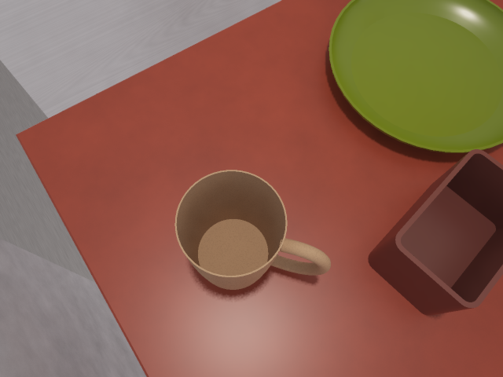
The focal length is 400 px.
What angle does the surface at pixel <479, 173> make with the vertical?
~0 degrees.
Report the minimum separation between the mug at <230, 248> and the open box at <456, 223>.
~4.9 cm.
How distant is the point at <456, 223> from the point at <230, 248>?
~20.8 cm.
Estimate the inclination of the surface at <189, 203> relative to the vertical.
~1 degree.
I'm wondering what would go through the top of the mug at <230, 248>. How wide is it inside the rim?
~7.2 cm.
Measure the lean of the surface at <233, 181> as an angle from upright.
~2 degrees.
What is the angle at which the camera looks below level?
~68 degrees.
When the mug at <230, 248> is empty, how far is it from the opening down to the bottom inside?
~9.4 cm.
